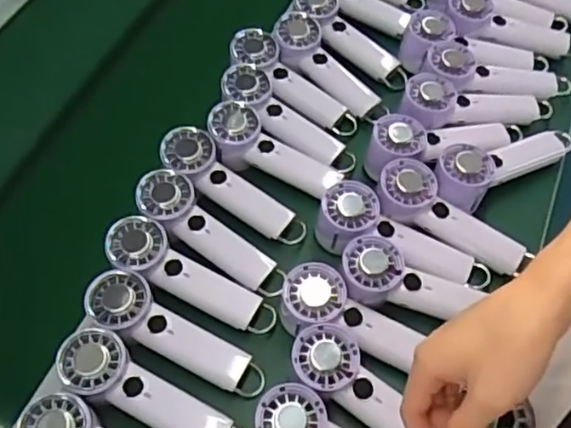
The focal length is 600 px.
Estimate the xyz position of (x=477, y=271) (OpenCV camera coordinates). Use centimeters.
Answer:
(20.6, 6.2, 63.9)

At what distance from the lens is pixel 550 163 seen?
72.3 centimetres

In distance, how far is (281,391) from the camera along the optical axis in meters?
0.542

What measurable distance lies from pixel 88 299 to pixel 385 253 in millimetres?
299

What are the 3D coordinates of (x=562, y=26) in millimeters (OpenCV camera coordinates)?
(393, -265, 844)

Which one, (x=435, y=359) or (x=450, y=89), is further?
(x=450, y=89)

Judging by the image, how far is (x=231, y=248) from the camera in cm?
66.3

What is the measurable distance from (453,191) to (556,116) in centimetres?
20.6

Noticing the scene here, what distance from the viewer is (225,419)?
577mm

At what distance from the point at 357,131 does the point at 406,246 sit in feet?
0.642

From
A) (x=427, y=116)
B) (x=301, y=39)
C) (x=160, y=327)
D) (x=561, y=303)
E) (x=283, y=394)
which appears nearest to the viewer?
(x=561, y=303)

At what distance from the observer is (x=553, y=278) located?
34.1 cm

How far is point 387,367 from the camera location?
58.7 cm

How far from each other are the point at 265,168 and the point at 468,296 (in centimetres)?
27.8

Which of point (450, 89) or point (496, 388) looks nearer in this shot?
point (496, 388)

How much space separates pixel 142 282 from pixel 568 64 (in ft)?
2.094

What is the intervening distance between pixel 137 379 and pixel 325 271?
0.209 metres

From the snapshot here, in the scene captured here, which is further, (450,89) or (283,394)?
(450,89)

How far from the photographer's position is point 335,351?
55.6cm

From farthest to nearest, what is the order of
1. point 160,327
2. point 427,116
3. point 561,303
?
point 427,116
point 160,327
point 561,303

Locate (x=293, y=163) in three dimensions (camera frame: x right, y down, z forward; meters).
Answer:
(0.009, -0.060, 0.722)

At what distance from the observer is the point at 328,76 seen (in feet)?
2.599

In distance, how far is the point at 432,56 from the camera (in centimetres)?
75.5
